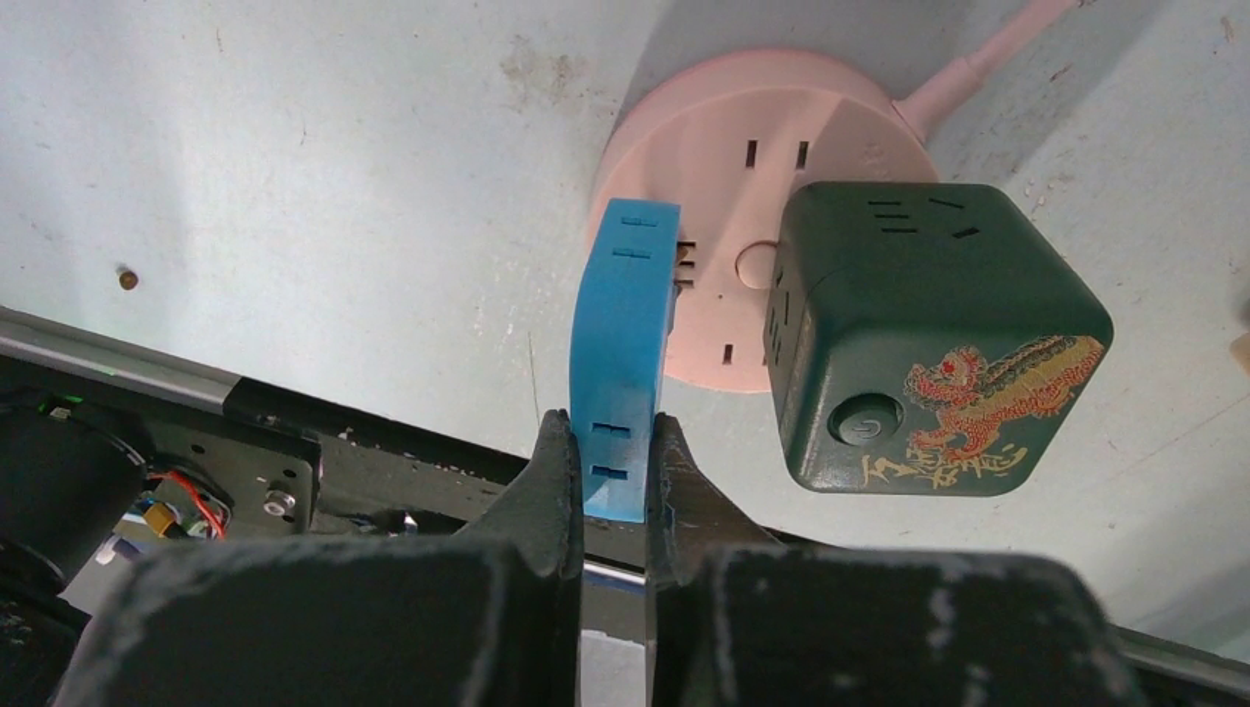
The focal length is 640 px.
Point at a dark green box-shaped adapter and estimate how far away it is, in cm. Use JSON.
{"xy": [939, 324], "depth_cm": 11.8}
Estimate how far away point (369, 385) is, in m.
0.264
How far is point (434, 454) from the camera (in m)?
0.291
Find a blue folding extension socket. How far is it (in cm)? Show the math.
Pixel: (622, 317)
Edge pixels: (570, 351), (662, 364)
Span in pixels = sqrt((662 - 570)^2 + (364 - 351)^2) = 93 px
Physical span: about 1.7 cm
Depth = focal length * physical span / span in pixels = 640 * 1.7 / 93 = 11.7 cm
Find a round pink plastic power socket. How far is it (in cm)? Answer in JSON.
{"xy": [765, 124], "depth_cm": 15.3}
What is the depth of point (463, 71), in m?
0.177
